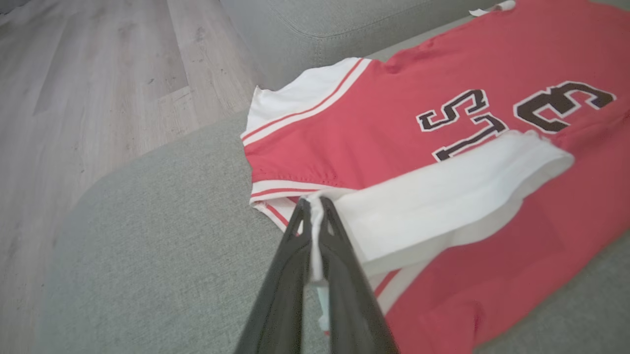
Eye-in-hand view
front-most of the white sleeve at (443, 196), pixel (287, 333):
Pixel (287, 333).
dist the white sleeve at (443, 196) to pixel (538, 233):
0.077 m.
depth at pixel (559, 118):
0.176 m.
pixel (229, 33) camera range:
1.072 m.
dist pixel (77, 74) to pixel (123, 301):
1.516 m.
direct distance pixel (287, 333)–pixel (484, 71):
0.272 m.
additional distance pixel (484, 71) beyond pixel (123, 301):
0.044 m.
